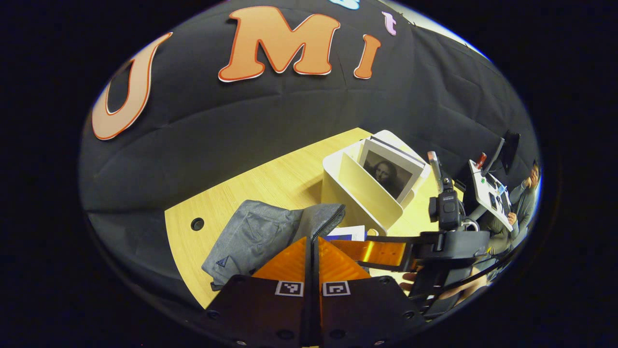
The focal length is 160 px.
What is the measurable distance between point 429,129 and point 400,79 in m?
0.527

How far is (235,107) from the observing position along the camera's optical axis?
1.174 ft

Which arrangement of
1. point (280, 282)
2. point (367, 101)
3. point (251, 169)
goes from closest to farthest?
point (280, 282) < point (251, 169) < point (367, 101)

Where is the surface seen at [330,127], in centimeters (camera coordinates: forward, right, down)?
(72.5, 10.9, -28.0)

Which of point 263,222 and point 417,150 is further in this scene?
point 417,150

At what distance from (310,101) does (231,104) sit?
0.293 metres

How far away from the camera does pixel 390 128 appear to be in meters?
1.092

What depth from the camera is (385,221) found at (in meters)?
0.388

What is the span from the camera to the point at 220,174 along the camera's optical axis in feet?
1.644

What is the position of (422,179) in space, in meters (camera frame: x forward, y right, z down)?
(0.425, 0.392, 0.008)

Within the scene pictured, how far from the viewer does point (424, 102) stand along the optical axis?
30.42 inches

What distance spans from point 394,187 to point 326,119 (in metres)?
0.460

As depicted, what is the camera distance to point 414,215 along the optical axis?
0.447 meters

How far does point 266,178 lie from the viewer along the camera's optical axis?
564 mm

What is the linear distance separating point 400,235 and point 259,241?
424mm

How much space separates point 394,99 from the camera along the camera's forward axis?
851 mm

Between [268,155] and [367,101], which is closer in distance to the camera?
[268,155]

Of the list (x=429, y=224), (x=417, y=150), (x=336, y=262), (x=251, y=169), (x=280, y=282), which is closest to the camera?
(x=280, y=282)

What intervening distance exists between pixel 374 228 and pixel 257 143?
469mm

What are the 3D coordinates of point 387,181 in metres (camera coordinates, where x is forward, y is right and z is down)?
(0.380, 0.216, 0.015)

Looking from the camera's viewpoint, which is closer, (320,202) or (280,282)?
(280,282)

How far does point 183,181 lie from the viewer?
1.313 ft
